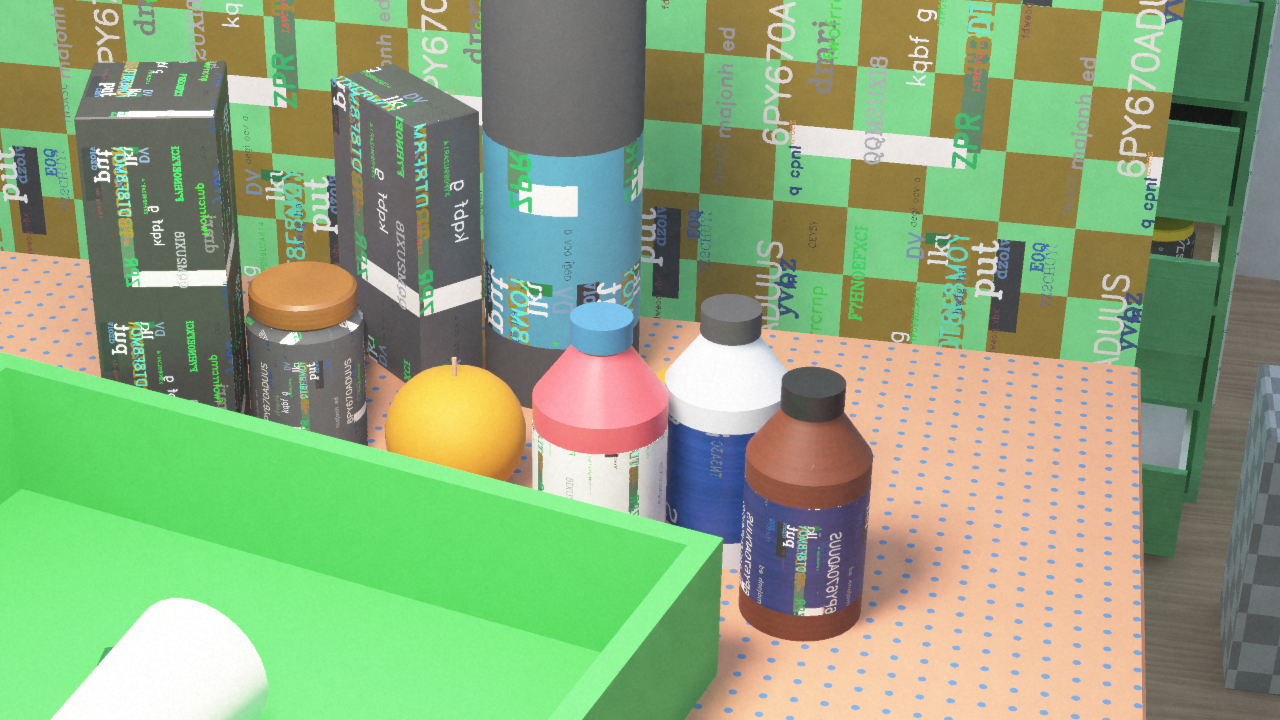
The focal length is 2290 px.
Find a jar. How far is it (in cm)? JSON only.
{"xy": [307, 350], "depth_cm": 117.2}
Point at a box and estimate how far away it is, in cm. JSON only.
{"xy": [410, 217], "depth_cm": 124.6}
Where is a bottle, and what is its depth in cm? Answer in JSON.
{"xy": [718, 418], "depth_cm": 110.4}
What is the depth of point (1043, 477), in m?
1.229
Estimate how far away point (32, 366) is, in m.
1.160
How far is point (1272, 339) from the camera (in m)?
3.280
